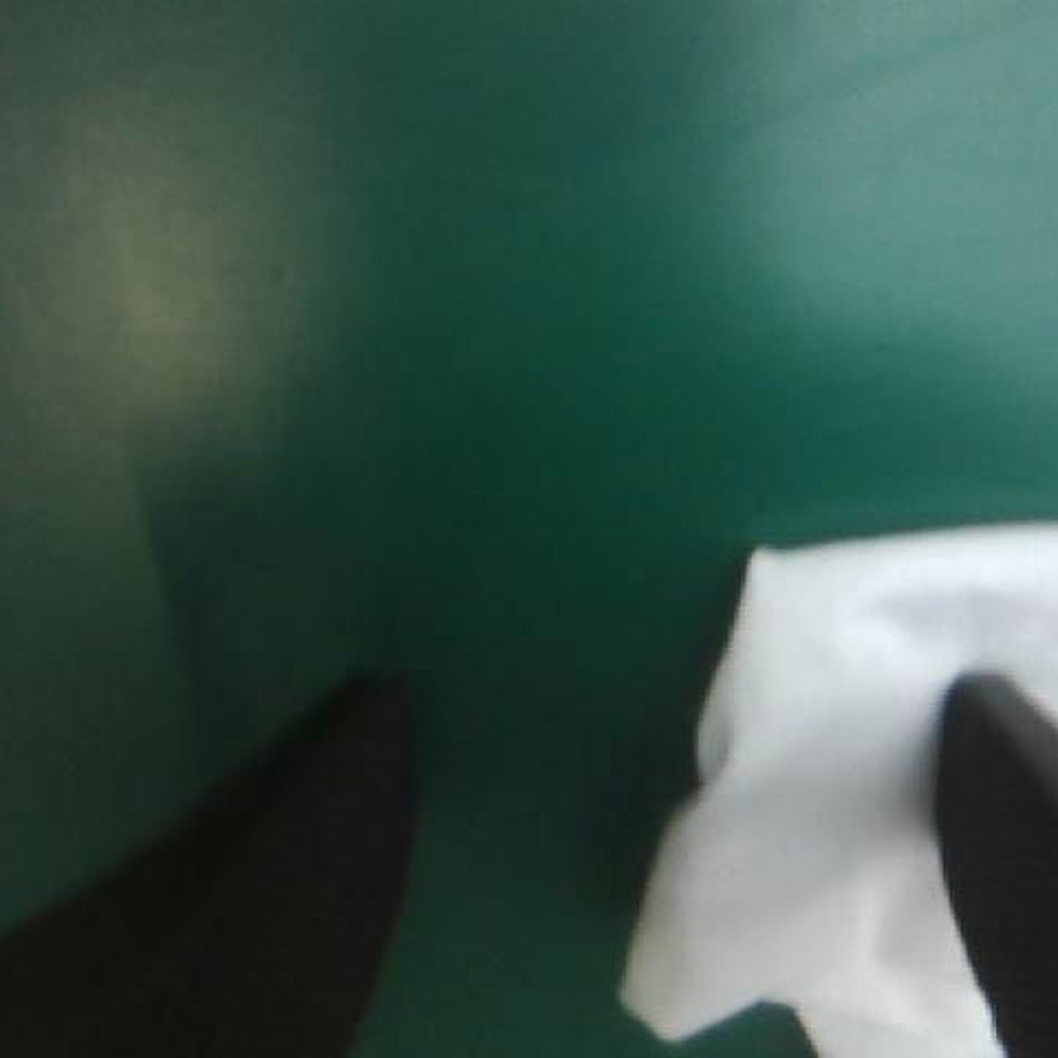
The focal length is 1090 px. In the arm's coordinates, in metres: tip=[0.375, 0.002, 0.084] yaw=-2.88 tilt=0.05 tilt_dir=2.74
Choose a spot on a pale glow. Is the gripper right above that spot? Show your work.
Pale glow: pixel (142, 263)
Going straight down, the gripper lands at: (682, 715)
Error right in the image ~ -0.051 m
Error up in the image ~ 0.055 m
Image right, in the arm's axes = (cos(yaw), sin(yaw)) = (cos(-2.88), sin(-2.88)) = (-0.966, -0.259)
Image up, in the arm's axes = (-sin(yaw), cos(yaw)) = (0.259, -0.966)
Move = error right * image right + error up * image up = -0.051 * (-0.966, -0.259) + 0.055 * (0.259, -0.966) = (0.064, -0.040) m
New position = tip + move = (0.375, 0.002) + (0.064, -0.040) = (0.439, -0.038) m
Length of the move = sqrt(0.064**2 + (-0.040)**2) = 0.075 m
Lined up (within 0.02 m)? 0.075 >= 0.02, so no
